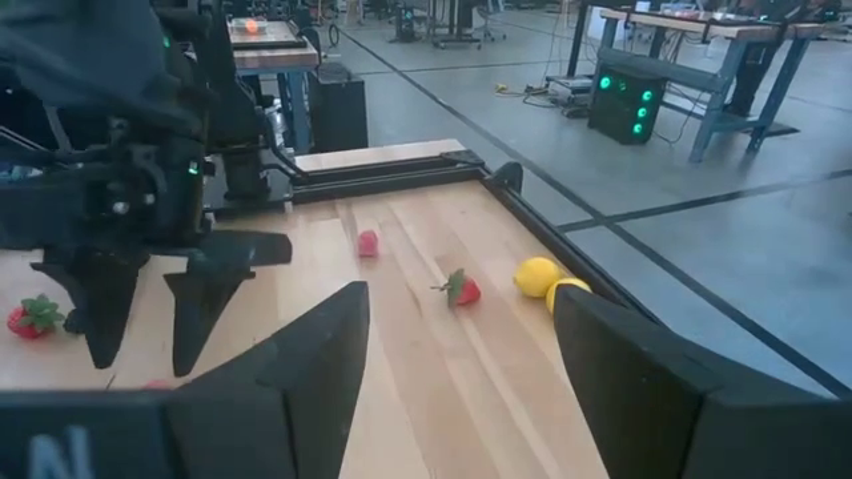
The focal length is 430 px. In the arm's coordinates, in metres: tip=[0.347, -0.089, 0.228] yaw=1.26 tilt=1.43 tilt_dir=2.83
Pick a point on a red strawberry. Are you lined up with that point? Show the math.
Red strawberry: at (462, 290)
Going straight down, the gripper lands: below the image
Gap right in the image ~ 0.028 m
Gap up in the image ~ 0.287 m
Image right, in the arm's axes = (cos(yaw), sin(yaw)) = (cos(1.26), sin(1.26)) = (0.306, 0.952)
Image up, in the arm's axes = (-sin(yaw), cos(yaw)) = (-0.952, 0.306)
Move = gap right * image right + gap up * image up = 0.028 * (0.306, 0.952) + 0.287 * (-0.952, 0.306) = (-0.265, 0.114) m
Target = tip + move = (0.347, -0.089) + (-0.265, 0.114) = (0.082, 0.025) m
Distance to move = sqrt((-0.265)**2 + 0.114**2) = 0.288 m
Lined up (within 0.02 m)? 0.288 >= 0.02, so no
